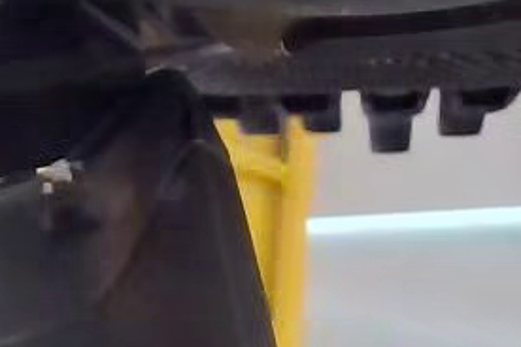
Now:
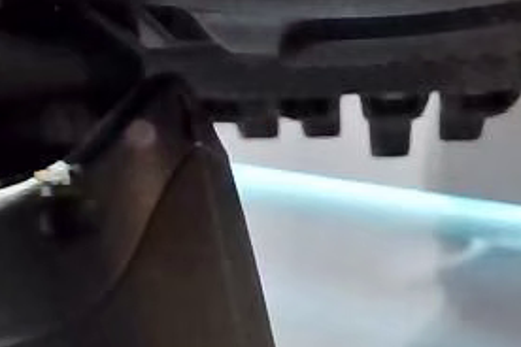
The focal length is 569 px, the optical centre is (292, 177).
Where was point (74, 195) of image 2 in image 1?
on the gripper
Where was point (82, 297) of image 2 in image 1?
on the gripper
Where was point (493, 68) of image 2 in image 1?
on the gripper
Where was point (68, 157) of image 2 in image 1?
on the gripper
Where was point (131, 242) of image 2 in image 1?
on the gripper
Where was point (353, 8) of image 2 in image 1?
on the gripper
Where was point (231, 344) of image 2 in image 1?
on the gripper
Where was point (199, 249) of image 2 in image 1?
on the gripper
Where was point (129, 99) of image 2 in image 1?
on the gripper
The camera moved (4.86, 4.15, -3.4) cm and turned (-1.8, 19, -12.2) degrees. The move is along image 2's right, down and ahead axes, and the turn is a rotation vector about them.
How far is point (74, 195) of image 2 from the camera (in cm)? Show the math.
In image 1: it moves with the camera, so can't triangulate
Depth by eye ≈ 5.9 cm
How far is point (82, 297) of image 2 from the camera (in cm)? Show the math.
In image 1: it moves with the camera, so can't triangulate
Depth by eye ≈ 6.4 cm
